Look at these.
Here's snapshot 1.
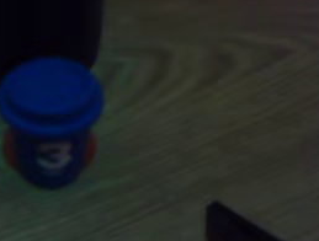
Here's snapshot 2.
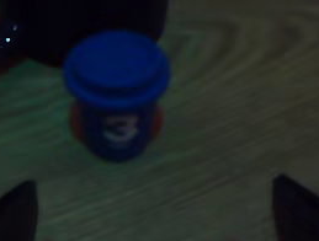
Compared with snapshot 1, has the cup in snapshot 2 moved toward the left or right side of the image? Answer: right
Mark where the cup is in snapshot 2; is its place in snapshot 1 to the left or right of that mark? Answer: left
